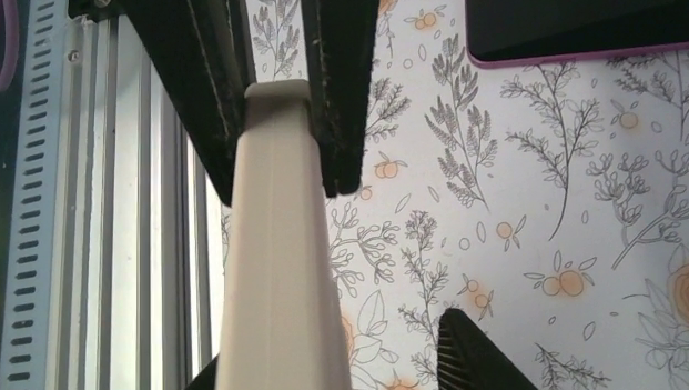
(1) Camera distance of point (388, 275)?
Options: 257.3cm | 57.8cm | 121.9cm | 27.4cm
Solution: 27.4cm
(2) depth check: point (644, 9) vs point (200, 133), which is farther
Options: point (644, 9) | point (200, 133)
Solution: point (644, 9)
(3) For this image, is the camera closer to point (236, 328) or not, when compared with point (81, 240)?
Options: No | Yes
Solution: Yes
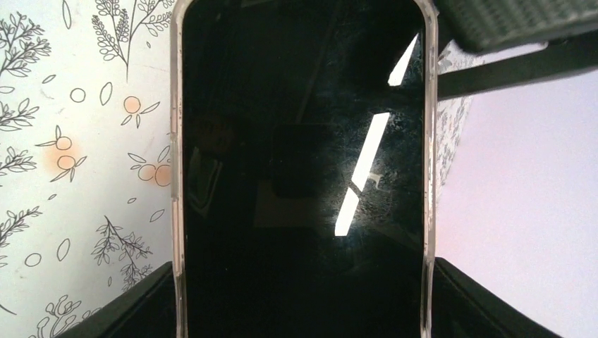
(4) Camera distance of point (173, 303)?
Options: 2.2cm | 4.3cm | 8.5cm | 1.1cm
Solution: 8.5cm
(5) depth check: point (266, 78) vs point (17, 291), which is farther
Options: point (17, 291) | point (266, 78)
Solution: point (17, 291)
(6) For this image, is the camera closer to point (118, 84) or not, when compared with point (458, 257)?
Options: Yes | No
Solution: Yes
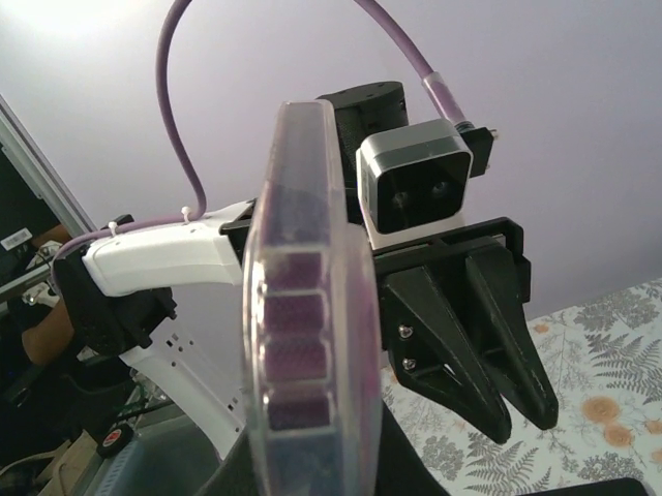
(7) Camera distance of point (64, 92)?
Options: 68.0cm | 39.6cm
Solution: 68.0cm
(8) depth check: point (240, 174) vs point (430, 339), which is farther
Options: point (430, 339) | point (240, 174)
Solution: point (240, 174)
(9) For this image, is the camera closer to point (156, 429) or not, when compared with point (600, 80)?
Options: Yes | No
Solution: No
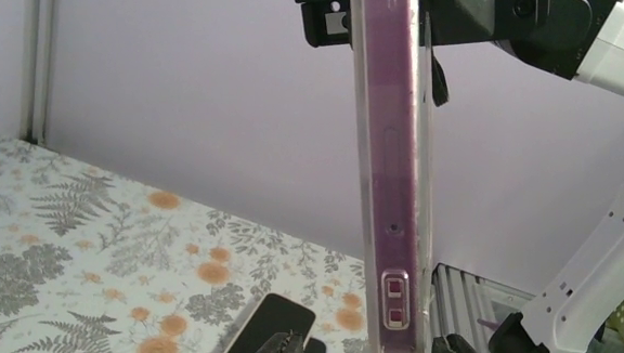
(10) Camera distance of point (163, 174)?
Options: 130.4cm | 204.4cm | 320.5cm | 83.2cm
Solution: 83.2cm
(11) depth check: point (88, 298) vs point (73, 34), which is farther
Options: point (88, 298) | point (73, 34)
Solution: point (73, 34)
(12) For this image, is the camera closer to point (418, 298) or not, when compared with point (584, 27)?
Options: No | Yes
Solution: Yes
